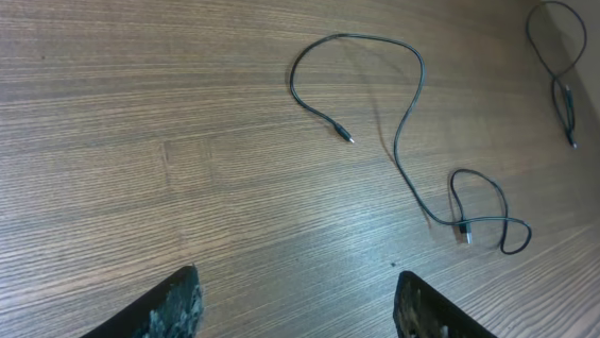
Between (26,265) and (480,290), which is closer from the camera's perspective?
(26,265)

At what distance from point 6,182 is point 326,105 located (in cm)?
28.2

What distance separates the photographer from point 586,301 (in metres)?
0.527

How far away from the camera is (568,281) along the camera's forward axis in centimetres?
51.9

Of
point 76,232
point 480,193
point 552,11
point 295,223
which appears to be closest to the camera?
point 76,232

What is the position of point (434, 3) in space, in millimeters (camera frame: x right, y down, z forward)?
(226, -277, 568)

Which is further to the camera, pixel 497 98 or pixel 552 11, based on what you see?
pixel 552 11

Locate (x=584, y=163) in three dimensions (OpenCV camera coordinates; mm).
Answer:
(568, -12, 675)

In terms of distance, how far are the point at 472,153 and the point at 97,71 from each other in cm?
46.7

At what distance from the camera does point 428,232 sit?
40.2 cm

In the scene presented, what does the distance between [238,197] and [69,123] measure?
5.45 inches

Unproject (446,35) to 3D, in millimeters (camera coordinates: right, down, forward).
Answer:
(240, -219, 557)

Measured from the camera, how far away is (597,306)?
53.7 cm

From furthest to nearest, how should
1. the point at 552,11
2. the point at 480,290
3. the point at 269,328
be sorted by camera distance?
the point at 552,11
the point at 480,290
the point at 269,328

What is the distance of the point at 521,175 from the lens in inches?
21.32

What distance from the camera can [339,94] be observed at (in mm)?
397

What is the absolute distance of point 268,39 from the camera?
0.368 metres

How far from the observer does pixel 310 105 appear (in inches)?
14.54

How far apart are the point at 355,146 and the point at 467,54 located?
0.335 meters

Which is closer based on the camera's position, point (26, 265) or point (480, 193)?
point (26, 265)

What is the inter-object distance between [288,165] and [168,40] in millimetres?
158

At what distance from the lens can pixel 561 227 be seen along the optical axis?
556 millimetres

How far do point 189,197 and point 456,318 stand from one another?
24.4cm
